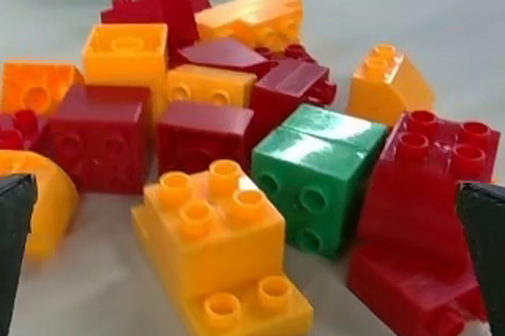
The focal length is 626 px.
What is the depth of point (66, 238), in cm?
20.7
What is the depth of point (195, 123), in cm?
20.3
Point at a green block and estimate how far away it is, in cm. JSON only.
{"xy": [318, 174], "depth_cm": 17.9}
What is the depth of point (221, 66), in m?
0.241
